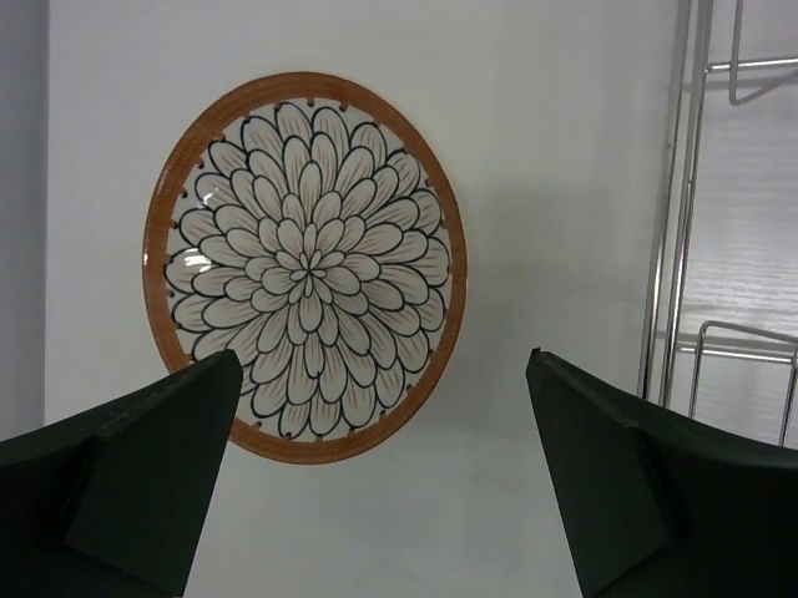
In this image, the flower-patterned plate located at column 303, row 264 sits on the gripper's left.
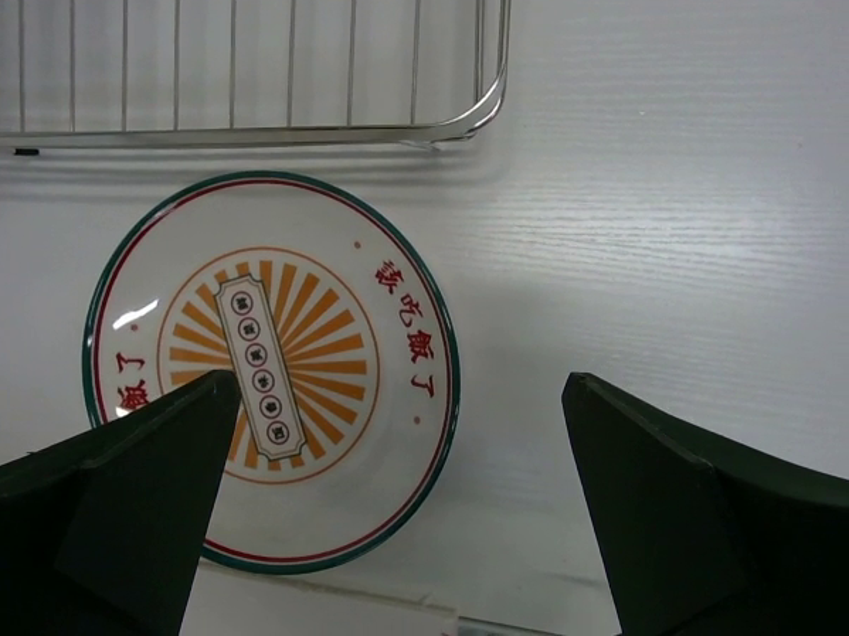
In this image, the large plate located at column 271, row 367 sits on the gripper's left.
